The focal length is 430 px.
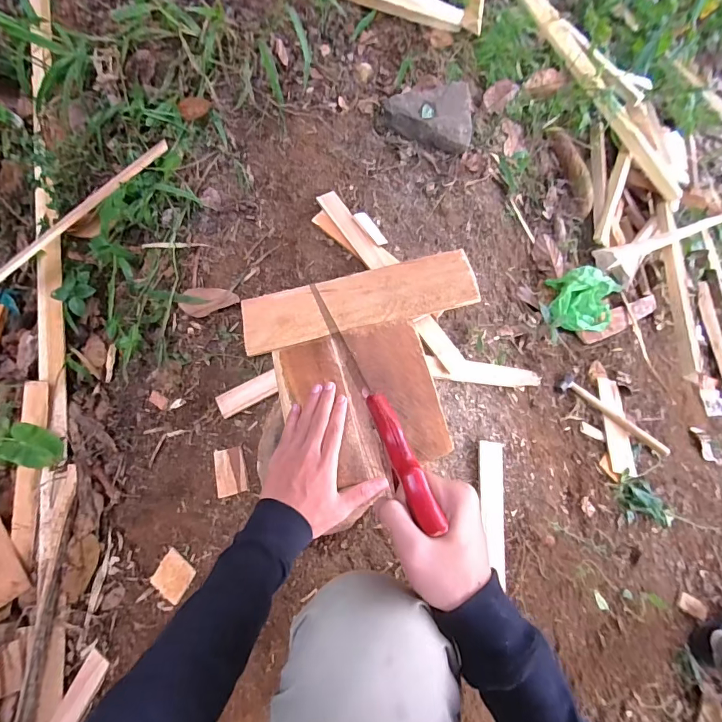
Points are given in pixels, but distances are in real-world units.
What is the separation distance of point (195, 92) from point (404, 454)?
0.810 m

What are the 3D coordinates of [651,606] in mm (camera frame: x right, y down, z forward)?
(528, 445, 787)

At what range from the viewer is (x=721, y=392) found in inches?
45.04

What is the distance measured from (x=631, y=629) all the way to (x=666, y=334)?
676 mm

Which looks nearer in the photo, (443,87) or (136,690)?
(136,690)

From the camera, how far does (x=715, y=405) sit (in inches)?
44.25

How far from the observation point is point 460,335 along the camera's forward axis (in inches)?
30.60

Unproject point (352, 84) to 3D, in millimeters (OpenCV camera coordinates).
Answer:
(-18, -541, 849)

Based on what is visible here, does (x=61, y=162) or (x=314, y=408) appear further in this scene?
(x=61, y=162)

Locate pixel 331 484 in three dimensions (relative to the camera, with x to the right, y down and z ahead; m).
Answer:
(-0.032, 0.137, 0.480)

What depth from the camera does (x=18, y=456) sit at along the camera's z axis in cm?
75.4

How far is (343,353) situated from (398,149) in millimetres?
513

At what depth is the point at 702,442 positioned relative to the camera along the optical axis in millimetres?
960

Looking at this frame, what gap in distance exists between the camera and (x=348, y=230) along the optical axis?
773 mm

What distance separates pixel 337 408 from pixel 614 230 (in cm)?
97.7

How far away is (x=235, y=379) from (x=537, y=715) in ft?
1.948

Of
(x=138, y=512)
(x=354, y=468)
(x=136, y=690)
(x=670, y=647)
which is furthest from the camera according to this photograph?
(x=670, y=647)

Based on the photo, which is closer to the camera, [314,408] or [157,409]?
[314,408]

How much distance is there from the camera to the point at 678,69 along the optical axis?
139.3cm

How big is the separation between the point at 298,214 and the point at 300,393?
411 millimetres

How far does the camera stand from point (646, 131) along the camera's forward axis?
44.17 inches

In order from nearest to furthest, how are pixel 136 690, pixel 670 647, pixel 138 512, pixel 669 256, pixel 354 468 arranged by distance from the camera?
pixel 136 690 → pixel 354 468 → pixel 138 512 → pixel 670 647 → pixel 669 256

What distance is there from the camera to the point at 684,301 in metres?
0.930
